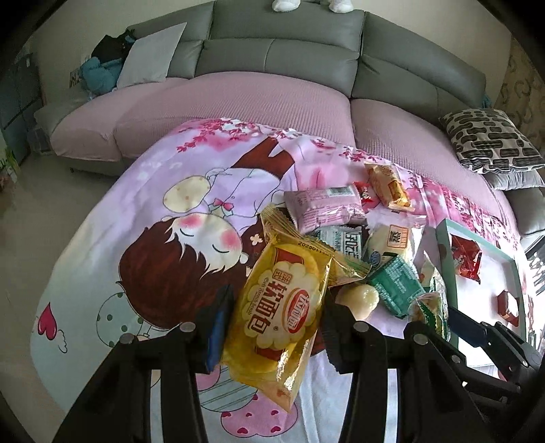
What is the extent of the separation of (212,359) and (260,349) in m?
0.024

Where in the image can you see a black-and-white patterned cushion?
(491,140)

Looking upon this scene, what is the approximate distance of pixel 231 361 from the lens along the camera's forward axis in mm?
88

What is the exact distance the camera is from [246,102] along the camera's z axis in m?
0.496

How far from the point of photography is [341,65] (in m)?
0.651

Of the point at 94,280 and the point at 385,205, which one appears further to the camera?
the point at 385,205

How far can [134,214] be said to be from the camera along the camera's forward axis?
0.234 m

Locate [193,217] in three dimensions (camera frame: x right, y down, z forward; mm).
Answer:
(-93, -21, 237)

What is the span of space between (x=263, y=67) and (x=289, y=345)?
991mm

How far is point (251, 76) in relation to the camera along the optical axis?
65.6 centimetres

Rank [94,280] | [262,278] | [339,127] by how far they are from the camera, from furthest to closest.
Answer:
[339,127] > [94,280] > [262,278]

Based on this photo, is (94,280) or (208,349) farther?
(94,280)

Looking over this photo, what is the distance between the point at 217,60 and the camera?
0.721 meters

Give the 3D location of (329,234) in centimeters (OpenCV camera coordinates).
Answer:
(6.2, 0.0, 22.0)

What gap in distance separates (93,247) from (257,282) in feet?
0.798

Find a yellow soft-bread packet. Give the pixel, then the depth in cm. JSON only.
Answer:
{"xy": [279, 307], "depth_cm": 8.8}

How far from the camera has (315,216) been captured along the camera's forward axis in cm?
22.9

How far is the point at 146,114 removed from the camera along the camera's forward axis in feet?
1.623

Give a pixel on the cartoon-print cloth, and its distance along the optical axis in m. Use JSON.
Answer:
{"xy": [136, 211], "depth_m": 0.237}

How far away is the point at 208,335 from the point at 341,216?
0.204 m
